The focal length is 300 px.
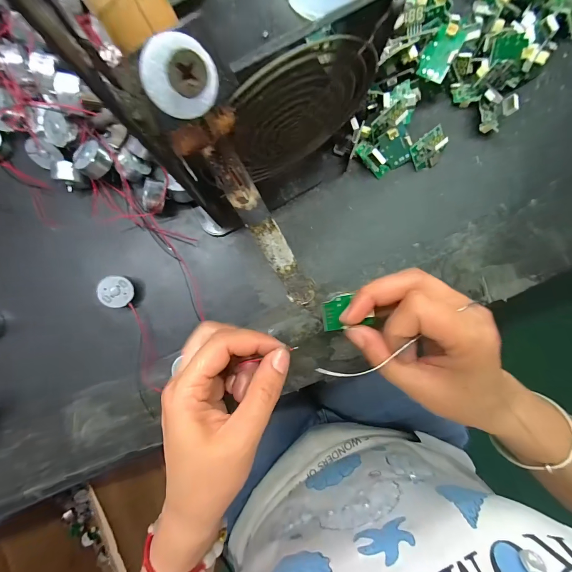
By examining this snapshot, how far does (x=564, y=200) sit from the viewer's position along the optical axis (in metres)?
0.255

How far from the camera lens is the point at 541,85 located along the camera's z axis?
256 millimetres

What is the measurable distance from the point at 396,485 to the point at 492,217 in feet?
0.760

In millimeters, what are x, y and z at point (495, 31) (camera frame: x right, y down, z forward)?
(157, -191, 229)

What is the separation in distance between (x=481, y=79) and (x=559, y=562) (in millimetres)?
306

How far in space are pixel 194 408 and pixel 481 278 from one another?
0.238m

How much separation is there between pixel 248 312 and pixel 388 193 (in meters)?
0.150

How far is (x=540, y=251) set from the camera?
0.254 metres

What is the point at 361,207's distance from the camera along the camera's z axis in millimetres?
249

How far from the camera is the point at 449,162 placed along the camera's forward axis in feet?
0.821

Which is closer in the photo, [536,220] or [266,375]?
[266,375]

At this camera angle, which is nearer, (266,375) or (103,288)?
(266,375)

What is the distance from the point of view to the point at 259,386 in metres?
0.175

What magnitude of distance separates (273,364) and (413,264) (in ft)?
0.469

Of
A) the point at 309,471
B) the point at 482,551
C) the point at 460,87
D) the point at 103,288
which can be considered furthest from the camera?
the point at 309,471

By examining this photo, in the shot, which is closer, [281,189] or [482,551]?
[482,551]

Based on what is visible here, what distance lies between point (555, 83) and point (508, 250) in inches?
5.79

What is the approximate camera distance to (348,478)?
11.13 inches

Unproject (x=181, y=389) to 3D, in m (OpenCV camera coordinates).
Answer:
(-0.058, 0.058, 0.169)

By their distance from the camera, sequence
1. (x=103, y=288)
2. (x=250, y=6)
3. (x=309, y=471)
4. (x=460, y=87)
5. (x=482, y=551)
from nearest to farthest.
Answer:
(x=250, y=6)
(x=482, y=551)
(x=103, y=288)
(x=460, y=87)
(x=309, y=471)

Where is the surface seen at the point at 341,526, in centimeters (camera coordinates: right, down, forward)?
(4.1, 17.6, 22.4)

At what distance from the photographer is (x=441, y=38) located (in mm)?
215

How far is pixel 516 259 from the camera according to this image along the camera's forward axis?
0.827 feet
